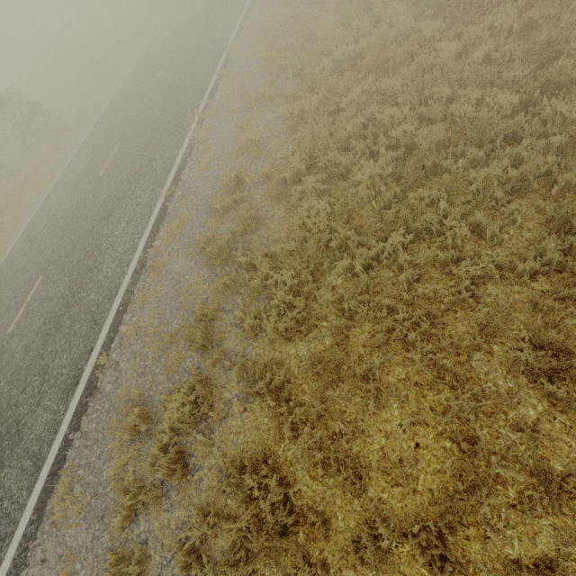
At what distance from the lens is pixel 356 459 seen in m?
3.79

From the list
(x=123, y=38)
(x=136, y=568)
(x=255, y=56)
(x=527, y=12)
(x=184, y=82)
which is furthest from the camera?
(x=123, y=38)

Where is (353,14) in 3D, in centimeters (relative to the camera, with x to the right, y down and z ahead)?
(187, -785, 827)

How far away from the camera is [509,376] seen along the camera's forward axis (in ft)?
11.7

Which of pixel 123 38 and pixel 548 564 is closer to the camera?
pixel 548 564

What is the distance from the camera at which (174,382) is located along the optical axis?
5.24 metres

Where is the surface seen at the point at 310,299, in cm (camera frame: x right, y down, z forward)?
(38, 19, 493)

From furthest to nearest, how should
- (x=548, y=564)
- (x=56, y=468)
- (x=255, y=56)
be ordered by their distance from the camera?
(x=255, y=56) > (x=56, y=468) > (x=548, y=564)

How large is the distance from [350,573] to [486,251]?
4541mm

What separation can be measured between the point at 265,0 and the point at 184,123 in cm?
828

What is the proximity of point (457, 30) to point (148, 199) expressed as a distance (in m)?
8.80

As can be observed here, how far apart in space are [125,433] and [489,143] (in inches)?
318

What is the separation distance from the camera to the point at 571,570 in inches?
107

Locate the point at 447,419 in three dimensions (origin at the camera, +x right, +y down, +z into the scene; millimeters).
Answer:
(1876, 1549, 3383)

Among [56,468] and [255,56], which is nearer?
[56,468]

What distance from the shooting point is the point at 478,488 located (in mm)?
3092

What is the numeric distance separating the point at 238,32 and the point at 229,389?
1433 cm

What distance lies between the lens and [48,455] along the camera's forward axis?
17.7 ft

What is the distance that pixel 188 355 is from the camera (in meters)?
5.40

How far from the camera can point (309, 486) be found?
386 centimetres

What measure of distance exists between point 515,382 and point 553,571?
1723mm

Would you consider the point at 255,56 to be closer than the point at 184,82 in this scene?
Yes

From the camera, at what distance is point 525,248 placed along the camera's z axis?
12.9 feet
